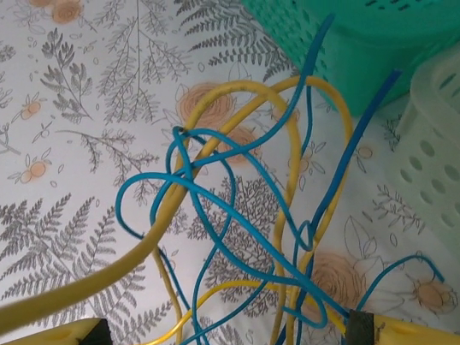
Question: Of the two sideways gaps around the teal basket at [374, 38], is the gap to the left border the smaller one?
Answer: No.

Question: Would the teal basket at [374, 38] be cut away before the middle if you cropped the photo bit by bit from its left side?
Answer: No.

